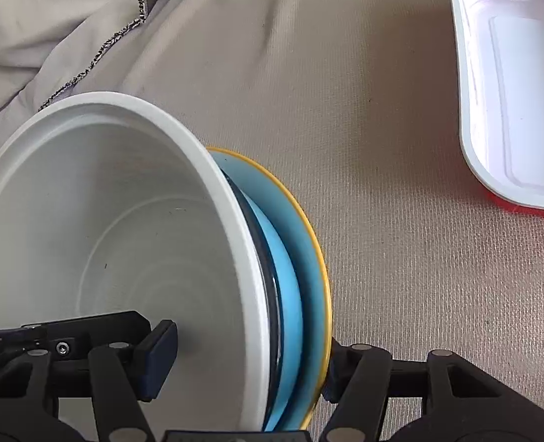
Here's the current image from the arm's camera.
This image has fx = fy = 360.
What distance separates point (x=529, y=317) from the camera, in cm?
13.5 cm.
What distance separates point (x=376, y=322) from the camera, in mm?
167 mm.
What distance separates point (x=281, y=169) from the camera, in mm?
222 mm.
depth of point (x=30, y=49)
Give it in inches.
19.7 in.
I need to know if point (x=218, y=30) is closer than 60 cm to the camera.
Yes.
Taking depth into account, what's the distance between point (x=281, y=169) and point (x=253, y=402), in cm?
16.3 cm.
